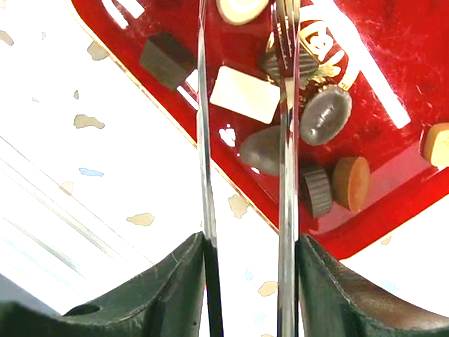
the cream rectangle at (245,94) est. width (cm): 2.1
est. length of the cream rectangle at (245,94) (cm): 3.6
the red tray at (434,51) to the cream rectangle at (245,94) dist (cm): 11.2
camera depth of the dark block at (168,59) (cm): 18.3
